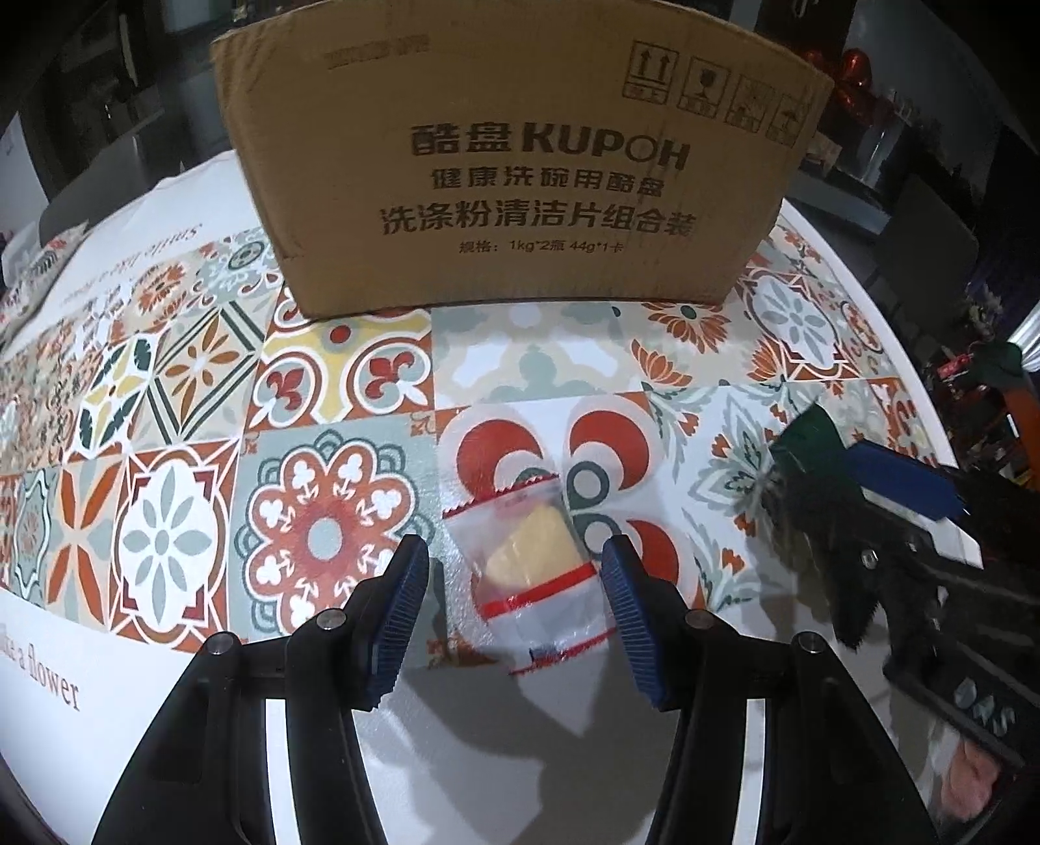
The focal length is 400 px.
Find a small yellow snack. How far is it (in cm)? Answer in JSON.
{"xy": [539, 550], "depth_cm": 12.9}
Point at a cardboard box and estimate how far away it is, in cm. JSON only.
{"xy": [431, 151], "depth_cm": 11.1}
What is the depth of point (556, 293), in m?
0.189
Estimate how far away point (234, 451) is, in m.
0.149
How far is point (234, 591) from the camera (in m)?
0.122
